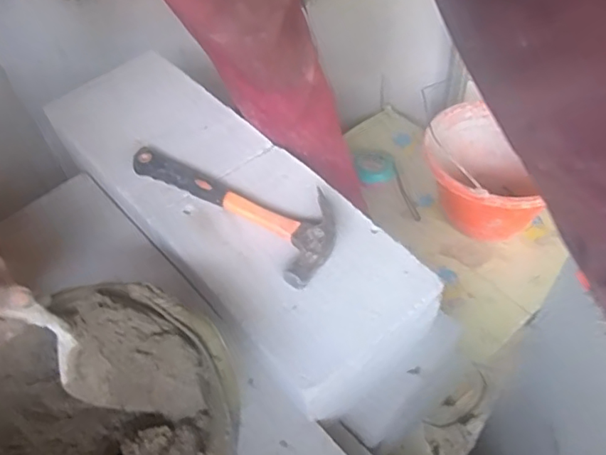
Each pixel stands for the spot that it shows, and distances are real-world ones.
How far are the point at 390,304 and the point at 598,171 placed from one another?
1.140 ft

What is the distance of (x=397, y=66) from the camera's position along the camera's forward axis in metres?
1.220

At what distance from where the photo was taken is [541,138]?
0.891ft

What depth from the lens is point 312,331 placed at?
1.896ft

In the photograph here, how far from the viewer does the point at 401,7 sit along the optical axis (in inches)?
44.43

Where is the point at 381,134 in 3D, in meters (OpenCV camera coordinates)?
(0.175, -0.207, 1.231)

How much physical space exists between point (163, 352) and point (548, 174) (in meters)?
0.335

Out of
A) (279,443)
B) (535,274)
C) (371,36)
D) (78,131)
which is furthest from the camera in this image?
(371,36)

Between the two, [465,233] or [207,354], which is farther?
[465,233]

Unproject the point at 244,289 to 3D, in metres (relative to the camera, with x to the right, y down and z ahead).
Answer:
(-0.066, 0.070, 0.617)

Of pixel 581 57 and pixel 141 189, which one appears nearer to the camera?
pixel 581 57

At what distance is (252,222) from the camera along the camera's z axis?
0.661 metres

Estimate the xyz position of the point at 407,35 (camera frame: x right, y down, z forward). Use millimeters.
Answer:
(221, -406, 1170)

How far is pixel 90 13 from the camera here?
1.193m

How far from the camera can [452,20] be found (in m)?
0.269

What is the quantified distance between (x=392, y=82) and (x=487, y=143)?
0.291 m

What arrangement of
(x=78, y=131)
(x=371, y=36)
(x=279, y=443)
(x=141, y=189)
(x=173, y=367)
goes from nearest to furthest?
1. (x=173, y=367)
2. (x=279, y=443)
3. (x=141, y=189)
4. (x=78, y=131)
5. (x=371, y=36)

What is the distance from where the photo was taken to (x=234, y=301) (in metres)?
0.609

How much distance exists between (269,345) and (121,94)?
473 mm

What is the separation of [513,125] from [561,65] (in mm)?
38

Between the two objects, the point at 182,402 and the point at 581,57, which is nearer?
the point at 581,57

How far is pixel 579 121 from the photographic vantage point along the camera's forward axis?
0.258 metres

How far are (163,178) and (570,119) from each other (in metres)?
0.540
